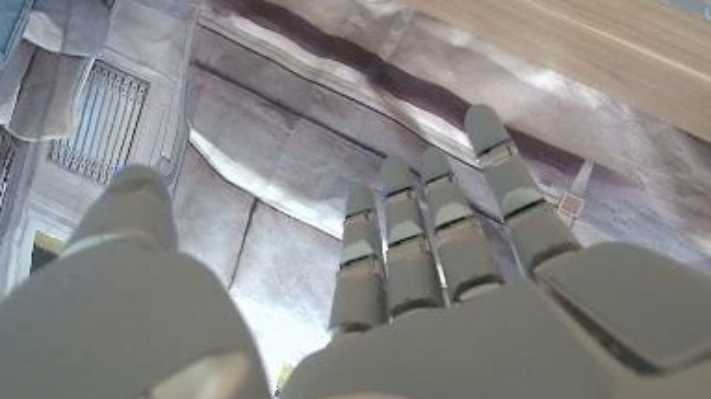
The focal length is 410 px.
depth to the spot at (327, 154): 56.1 centimetres.
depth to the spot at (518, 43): 48.9 centimetres.
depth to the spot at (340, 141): 56.0 centimetres.
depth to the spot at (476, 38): 54.3 centimetres.
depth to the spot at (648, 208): 50.2 centimetres.
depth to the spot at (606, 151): 52.2 centimetres.
